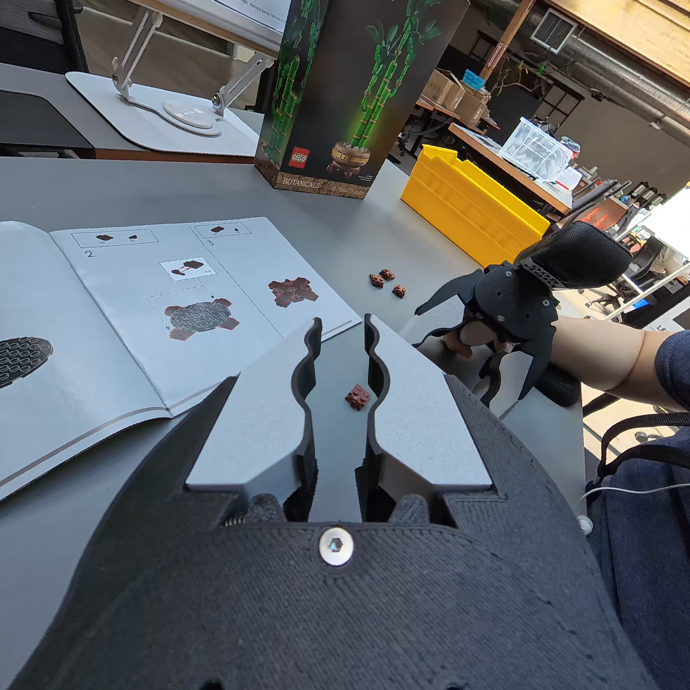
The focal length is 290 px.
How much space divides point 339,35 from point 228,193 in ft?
0.654

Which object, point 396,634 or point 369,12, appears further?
point 369,12

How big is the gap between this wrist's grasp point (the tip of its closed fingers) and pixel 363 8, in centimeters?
35.6

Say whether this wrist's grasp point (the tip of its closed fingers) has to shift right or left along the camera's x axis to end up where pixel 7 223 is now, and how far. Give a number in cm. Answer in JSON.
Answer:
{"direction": "left", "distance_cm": 22.3}

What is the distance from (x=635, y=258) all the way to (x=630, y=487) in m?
4.421

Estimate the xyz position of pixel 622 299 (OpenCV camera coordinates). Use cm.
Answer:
(347.3, -56.5, 362.6)

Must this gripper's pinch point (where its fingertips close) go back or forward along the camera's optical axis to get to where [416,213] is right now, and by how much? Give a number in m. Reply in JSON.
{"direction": "forward", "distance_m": 0.457}

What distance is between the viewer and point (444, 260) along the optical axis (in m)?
0.519

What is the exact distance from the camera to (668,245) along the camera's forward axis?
2.882 m

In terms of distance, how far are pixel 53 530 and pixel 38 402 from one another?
2.33 inches

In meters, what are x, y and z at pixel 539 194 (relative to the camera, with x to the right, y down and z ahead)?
(0.960, -0.739, 1.426)

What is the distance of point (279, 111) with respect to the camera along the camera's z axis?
0.356 m

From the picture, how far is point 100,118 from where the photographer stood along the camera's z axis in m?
0.328

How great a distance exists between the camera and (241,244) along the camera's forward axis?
0.987 ft

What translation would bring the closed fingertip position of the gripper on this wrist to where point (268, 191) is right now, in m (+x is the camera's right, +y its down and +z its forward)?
(-0.104, -0.195, 0.242)

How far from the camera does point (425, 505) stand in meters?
0.059

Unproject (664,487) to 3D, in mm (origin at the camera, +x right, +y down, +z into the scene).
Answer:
(277, 124, 251)

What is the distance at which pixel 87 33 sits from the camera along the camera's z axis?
90.07 inches

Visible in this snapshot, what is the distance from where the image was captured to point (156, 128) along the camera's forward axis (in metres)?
0.360

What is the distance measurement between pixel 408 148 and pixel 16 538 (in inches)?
226.26

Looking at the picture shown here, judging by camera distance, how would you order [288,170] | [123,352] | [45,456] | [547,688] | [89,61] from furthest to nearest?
[89,61] > [288,170] > [123,352] > [45,456] > [547,688]

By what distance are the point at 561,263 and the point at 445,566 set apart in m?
0.214

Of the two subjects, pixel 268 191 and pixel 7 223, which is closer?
pixel 7 223

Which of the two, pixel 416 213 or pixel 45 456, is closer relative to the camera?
pixel 45 456

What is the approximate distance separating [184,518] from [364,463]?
0.165 m

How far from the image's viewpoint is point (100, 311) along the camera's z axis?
0.195 metres

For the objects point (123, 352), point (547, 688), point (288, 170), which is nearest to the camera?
point (547, 688)
